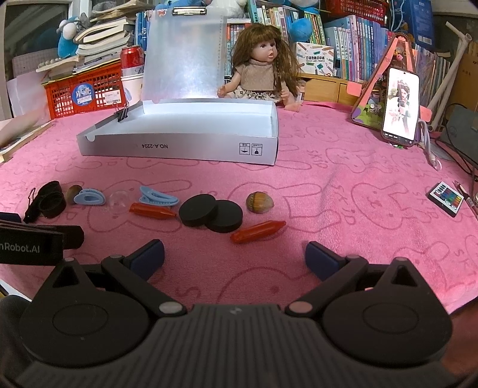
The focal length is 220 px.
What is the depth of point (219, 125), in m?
0.374
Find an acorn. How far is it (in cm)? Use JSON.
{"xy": [259, 202], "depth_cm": 18.7}
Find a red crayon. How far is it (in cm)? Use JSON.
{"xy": [258, 231], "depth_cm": 16.5}
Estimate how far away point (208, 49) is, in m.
0.517
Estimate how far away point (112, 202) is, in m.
0.196
